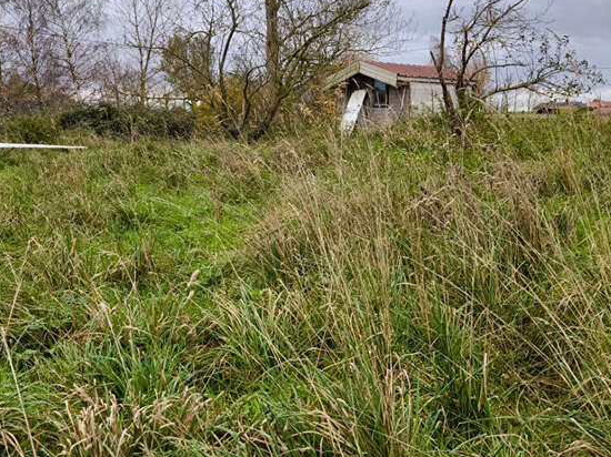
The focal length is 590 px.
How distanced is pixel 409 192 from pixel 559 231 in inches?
39.5

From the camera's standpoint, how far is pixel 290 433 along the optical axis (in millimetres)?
1900

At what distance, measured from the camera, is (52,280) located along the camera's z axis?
3.30m

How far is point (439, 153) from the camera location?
5164 mm

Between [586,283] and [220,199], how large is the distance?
3612mm

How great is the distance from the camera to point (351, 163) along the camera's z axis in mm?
4680

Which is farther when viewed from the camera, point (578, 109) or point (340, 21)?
point (340, 21)

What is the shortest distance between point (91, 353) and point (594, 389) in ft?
6.10

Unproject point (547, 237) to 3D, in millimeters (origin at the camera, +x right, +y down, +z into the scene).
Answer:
(1262, 44, 3064)

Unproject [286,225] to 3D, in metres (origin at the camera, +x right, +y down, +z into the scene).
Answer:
(-0.12, -0.02, 3.62)

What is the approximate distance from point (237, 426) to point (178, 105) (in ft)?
47.3

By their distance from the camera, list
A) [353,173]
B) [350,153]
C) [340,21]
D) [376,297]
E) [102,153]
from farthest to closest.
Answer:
[340,21]
[102,153]
[350,153]
[353,173]
[376,297]

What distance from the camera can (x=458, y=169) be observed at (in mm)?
4178

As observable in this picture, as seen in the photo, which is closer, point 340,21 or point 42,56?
point 340,21

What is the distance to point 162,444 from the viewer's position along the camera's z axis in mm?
1865

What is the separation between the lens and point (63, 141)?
42.4 feet

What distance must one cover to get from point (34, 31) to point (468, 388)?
29.1m

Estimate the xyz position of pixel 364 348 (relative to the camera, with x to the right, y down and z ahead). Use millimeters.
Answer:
(215, 433, 2142)

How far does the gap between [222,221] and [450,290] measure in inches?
96.7

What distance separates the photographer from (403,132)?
24.0 ft

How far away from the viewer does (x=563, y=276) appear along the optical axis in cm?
264

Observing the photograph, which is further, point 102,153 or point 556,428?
point 102,153

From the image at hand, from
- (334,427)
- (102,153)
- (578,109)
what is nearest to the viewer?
(334,427)
